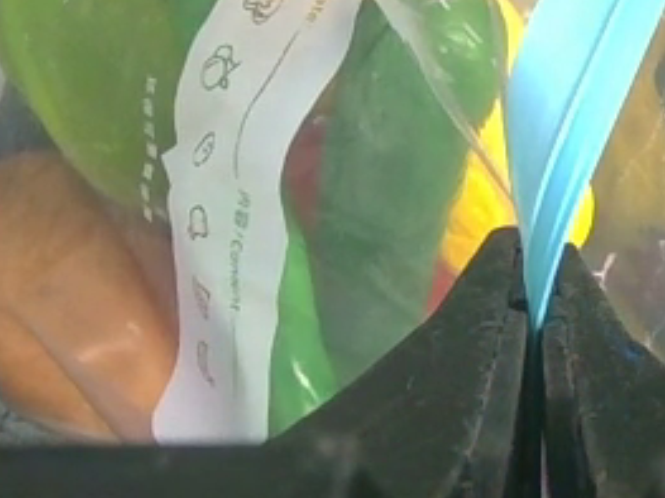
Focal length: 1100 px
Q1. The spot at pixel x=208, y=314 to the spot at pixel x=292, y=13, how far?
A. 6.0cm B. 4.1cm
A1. A

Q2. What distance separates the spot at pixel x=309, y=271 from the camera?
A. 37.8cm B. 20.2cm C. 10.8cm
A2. B

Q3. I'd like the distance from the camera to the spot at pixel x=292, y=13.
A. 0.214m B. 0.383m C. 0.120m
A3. A

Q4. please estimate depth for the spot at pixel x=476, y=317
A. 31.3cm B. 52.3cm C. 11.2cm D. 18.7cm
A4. C

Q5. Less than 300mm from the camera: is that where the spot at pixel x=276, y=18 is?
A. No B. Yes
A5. B

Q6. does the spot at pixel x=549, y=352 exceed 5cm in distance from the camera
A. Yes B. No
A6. A

